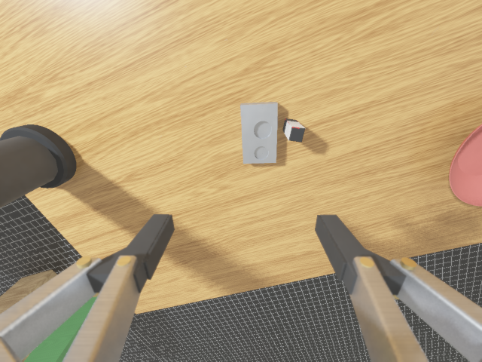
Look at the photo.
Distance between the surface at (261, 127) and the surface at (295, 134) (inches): 2.0 inches
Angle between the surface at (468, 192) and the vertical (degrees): 47°
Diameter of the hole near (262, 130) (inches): 0.9 inches
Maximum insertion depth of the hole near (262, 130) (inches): 0.2 inches
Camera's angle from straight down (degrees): 27°
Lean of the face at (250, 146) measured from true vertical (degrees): 89°
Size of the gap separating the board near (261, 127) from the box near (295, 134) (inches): 0.3 inches
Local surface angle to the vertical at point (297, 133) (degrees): 90°
